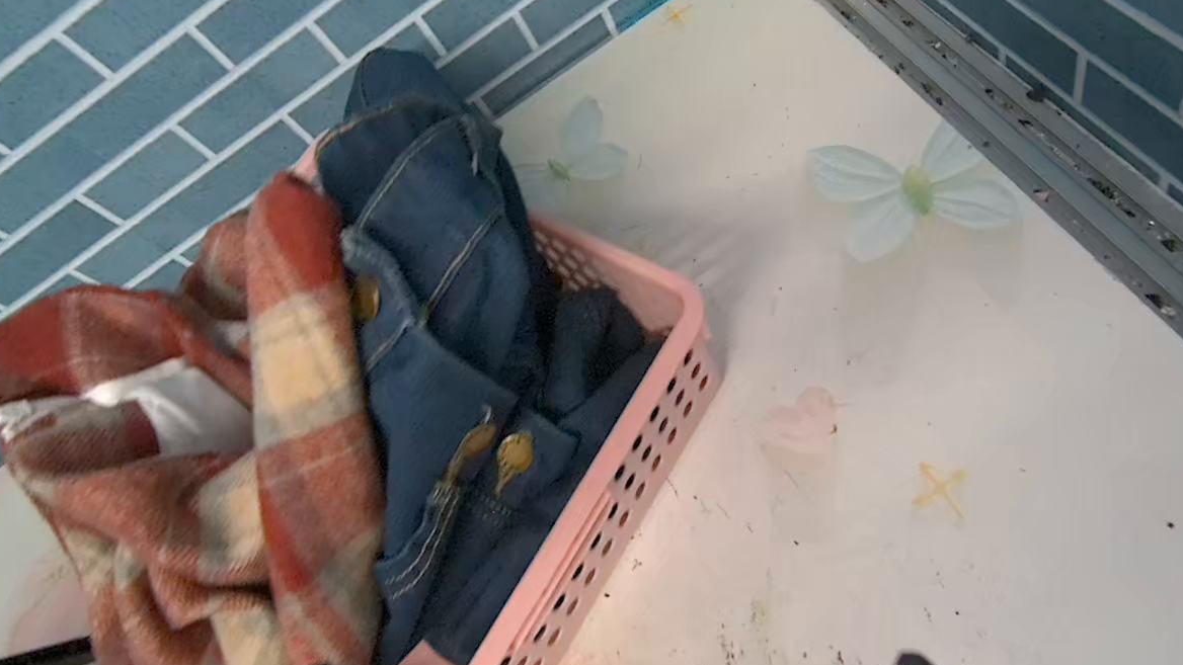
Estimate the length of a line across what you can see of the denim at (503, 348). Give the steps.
Real size ~ 14.5 cm
Opposite edges: (363, 364), (642, 333)
Size in pixels = sqrt((642 - 363)**2 + (364 - 333)**2) = 281 px
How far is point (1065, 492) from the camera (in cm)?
29.0
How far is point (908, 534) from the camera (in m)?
0.306
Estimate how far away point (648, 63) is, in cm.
51.8
